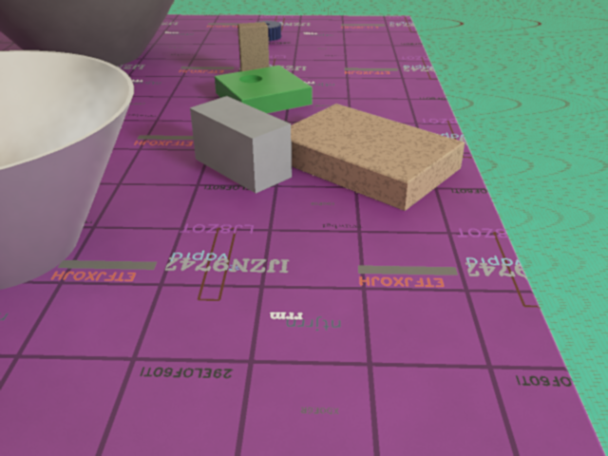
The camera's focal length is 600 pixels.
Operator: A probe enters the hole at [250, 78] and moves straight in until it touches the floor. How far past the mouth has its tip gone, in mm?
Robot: 4mm.
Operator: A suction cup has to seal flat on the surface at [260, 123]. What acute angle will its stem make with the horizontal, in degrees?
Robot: 90°.
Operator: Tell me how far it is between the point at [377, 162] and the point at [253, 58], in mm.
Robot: 224mm.
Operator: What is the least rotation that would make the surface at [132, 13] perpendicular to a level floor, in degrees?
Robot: 32°.
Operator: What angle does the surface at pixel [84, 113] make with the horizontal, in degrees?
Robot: 63°.
